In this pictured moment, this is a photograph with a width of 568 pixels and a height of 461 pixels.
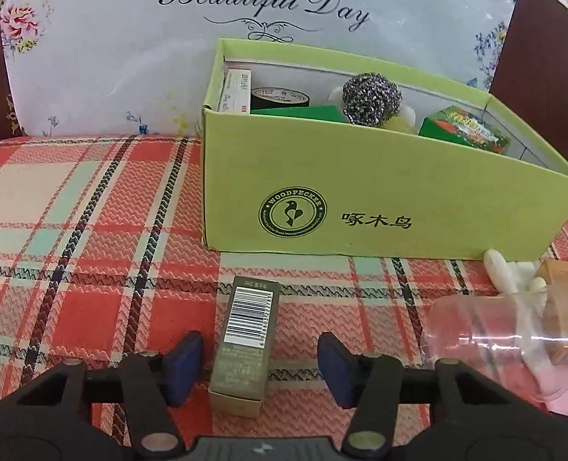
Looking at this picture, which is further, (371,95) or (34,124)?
(34,124)

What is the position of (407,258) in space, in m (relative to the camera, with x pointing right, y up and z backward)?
(0.083, -0.018, -0.225)

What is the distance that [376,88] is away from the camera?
241 mm

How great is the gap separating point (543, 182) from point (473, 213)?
5.8cm

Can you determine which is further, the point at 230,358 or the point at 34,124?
the point at 34,124

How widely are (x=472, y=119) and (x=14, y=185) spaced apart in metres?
0.367

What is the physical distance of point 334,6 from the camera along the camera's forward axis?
0.247 metres

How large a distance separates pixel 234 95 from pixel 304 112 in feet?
0.154

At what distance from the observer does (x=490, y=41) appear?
0.270 m

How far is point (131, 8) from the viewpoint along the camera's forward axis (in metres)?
0.225

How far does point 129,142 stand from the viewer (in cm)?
27.9

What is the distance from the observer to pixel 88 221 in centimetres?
19.9

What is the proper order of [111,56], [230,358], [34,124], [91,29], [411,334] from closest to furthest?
[230,358] → [411,334] → [91,29] → [111,56] → [34,124]

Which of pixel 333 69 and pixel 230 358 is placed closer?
pixel 230 358

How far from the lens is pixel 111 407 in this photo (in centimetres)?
12.3

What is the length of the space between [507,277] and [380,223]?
0.109 metres

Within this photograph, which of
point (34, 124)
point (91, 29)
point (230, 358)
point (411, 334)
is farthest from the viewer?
point (34, 124)

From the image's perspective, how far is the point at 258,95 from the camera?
0.243 m

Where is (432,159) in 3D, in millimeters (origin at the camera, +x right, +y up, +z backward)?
(77, 38, -167)

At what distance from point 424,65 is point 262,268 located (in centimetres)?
24.9

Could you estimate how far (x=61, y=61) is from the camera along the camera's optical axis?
24.0 cm

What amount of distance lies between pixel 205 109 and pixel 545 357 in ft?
0.838

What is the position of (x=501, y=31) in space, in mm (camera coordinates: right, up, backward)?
(223, 205, -263)
